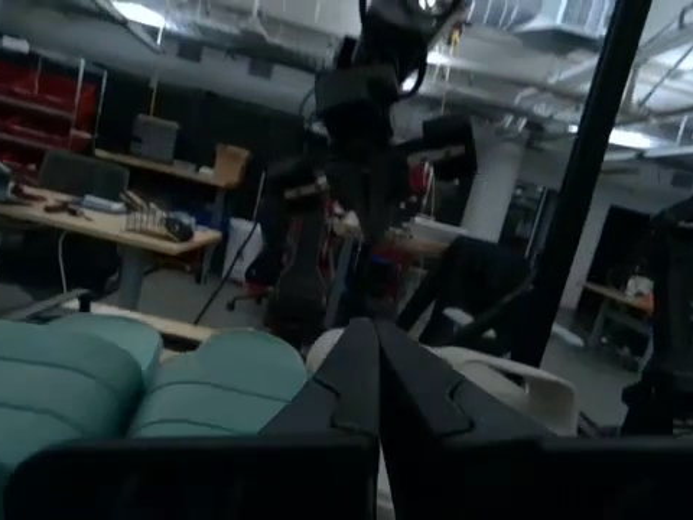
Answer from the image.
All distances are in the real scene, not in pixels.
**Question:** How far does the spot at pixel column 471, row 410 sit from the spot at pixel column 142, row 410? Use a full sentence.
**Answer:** Going straight from the spot at pixel column 142, row 410 to the spot at pixel column 471, row 410 covers 16.9 cm.

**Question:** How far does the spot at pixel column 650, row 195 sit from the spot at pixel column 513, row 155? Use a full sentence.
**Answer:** Going straight from the spot at pixel column 513, row 155 to the spot at pixel column 650, row 195 covers 144.2 cm.

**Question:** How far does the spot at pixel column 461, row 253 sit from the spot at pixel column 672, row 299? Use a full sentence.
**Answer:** Going straight from the spot at pixel column 672, row 299 to the spot at pixel column 461, row 253 covers 128.7 cm.

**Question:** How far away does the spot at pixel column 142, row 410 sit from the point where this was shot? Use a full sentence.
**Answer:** Looking through the camera, the spot at pixel column 142, row 410 is about 19.2 cm away.

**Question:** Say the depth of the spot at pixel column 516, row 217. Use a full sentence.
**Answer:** Seen from the camera, the spot at pixel column 516, row 217 lies at a depth of 468.7 cm.

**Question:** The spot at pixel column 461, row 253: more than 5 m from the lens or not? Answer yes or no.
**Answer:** no

